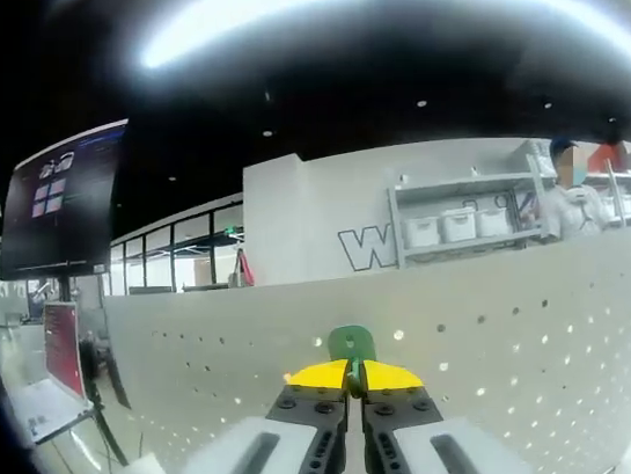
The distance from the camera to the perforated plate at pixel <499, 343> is 0.4 ft.
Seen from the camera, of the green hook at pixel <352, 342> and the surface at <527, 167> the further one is the surface at <527, 167>.
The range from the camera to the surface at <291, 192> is 9.3 ft.
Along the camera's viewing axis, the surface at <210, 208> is 13.1 ft out.
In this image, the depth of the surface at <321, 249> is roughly 9.1 ft.
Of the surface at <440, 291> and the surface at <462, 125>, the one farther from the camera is the surface at <462, 125>.
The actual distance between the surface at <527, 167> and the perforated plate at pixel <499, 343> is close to 9.6 ft.
